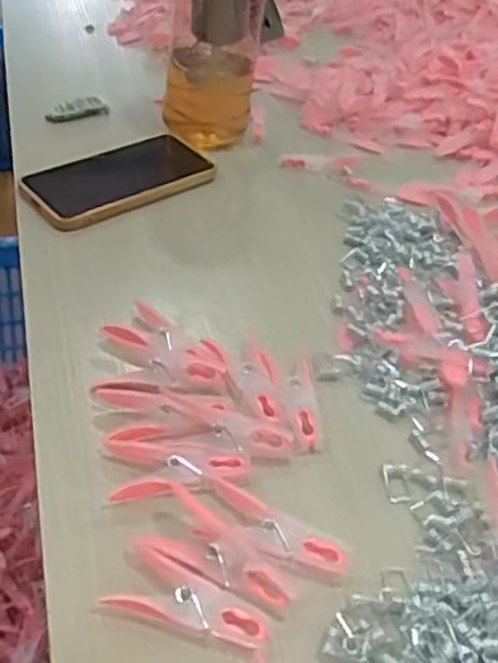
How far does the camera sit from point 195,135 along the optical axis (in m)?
0.676

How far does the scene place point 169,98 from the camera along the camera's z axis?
0.655 metres

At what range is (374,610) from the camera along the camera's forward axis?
369 millimetres

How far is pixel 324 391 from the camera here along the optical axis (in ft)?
1.546

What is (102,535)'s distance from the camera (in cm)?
38.4

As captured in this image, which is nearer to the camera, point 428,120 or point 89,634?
point 89,634

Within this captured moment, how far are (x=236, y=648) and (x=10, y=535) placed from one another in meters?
0.665

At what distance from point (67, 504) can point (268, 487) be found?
10.8 cm

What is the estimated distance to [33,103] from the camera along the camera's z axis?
0.907 metres

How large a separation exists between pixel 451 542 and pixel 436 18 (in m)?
0.773

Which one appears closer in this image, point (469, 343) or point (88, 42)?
point (469, 343)

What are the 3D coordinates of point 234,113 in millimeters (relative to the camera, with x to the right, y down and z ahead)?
(-13, -200, 665)

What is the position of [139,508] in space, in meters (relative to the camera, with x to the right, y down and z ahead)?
(-0.058, 0.092, 0.394)

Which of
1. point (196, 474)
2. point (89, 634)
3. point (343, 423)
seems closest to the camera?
point (89, 634)

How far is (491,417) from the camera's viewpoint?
18.21 inches

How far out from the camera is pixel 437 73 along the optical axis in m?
0.785

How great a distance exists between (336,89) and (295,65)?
0.353 ft

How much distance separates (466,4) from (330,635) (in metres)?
0.902

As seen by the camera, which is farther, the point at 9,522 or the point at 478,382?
the point at 9,522

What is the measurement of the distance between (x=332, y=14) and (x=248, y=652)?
0.833 m

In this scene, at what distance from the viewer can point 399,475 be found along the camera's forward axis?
0.432 m

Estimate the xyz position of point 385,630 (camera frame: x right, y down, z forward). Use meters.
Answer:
(0.063, 0.138, 0.360)

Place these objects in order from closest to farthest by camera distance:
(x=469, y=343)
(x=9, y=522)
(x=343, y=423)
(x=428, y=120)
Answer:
(x=343, y=423) < (x=469, y=343) < (x=428, y=120) < (x=9, y=522)
